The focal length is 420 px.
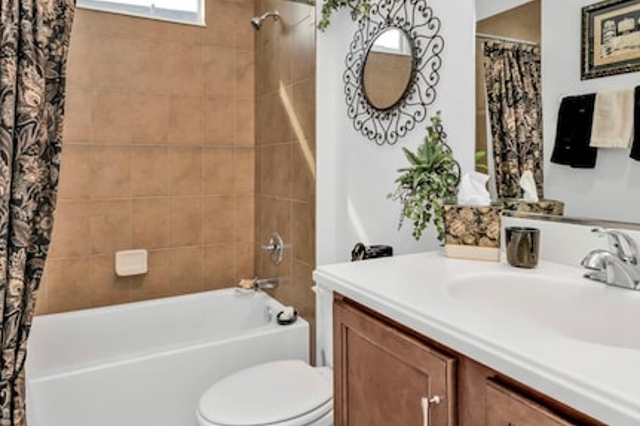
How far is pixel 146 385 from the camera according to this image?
1.84 meters

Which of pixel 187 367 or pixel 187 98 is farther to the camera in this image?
pixel 187 98

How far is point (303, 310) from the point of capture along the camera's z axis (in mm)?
2247

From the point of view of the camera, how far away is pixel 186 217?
2579mm

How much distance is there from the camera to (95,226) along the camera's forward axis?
7.61 feet

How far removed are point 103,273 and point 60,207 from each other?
442 mm

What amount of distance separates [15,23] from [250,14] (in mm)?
1561

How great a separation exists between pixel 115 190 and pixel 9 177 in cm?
99

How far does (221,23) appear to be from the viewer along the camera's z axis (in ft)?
8.40

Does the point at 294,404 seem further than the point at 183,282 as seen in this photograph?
No

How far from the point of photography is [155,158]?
2448mm

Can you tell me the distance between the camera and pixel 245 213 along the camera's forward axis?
2.77 m

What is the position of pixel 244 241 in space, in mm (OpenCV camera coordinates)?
(-507, 179, 2778)

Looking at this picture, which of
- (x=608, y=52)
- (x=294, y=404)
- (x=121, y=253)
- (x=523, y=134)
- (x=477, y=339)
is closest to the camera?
(x=477, y=339)

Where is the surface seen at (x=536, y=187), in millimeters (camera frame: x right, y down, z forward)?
(596, -74, 1197)

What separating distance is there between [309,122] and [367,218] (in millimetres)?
602

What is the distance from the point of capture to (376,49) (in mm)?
1620

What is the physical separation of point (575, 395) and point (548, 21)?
3.21 ft

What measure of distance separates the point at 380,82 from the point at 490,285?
2.97ft

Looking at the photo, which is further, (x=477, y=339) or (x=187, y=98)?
(x=187, y=98)

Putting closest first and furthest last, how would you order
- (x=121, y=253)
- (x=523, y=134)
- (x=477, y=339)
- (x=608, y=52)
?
(x=477, y=339) < (x=608, y=52) < (x=523, y=134) < (x=121, y=253)

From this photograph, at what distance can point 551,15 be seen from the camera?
43.9 inches

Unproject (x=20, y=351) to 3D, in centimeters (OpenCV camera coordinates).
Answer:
(-106, 48, 147)
